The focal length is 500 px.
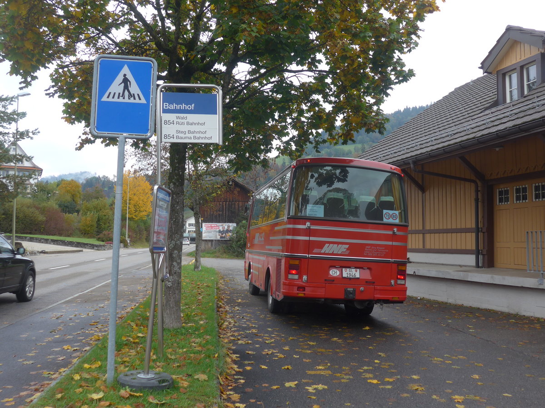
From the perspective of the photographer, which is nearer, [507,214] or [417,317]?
[417,317]

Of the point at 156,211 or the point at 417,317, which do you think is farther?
the point at 417,317

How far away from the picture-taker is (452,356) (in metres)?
6.74

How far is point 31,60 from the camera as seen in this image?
7.84m

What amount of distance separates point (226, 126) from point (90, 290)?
6.80 m

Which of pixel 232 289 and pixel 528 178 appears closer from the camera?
pixel 528 178

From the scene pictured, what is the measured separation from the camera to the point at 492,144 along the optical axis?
1074cm

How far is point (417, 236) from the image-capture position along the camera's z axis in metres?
16.1

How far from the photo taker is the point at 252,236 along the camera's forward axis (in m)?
14.4

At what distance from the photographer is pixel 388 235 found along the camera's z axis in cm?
895

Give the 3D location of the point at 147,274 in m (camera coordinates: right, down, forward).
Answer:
(-5.10, 2.89, 20.33)

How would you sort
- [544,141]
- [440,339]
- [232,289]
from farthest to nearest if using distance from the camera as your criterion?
[232,289] → [544,141] → [440,339]

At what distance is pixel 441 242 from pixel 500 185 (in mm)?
2761

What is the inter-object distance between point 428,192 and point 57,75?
10999mm

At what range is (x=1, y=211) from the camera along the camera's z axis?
44.2 metres

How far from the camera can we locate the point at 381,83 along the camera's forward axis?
30.0 ft

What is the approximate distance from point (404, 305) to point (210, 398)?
8505 mm

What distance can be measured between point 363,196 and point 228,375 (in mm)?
4588

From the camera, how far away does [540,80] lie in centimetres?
1275

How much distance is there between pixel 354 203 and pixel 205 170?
41.1ft

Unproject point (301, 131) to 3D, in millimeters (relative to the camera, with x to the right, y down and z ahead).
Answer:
(623, -1542, 10578)

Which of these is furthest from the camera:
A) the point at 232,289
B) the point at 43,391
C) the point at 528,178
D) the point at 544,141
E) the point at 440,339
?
the point at 232,289

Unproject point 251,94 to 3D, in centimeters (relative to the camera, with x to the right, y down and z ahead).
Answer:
(-36, -192, 870)
